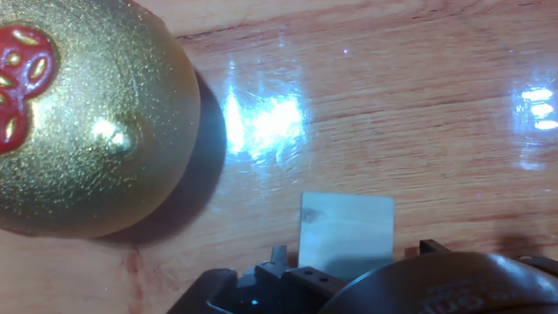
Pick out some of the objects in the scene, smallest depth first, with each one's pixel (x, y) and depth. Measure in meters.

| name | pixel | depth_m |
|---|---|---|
| gold glitter ball | [108, 126] | 0.159 |
| white square block | [343, 236] | 0.214 |

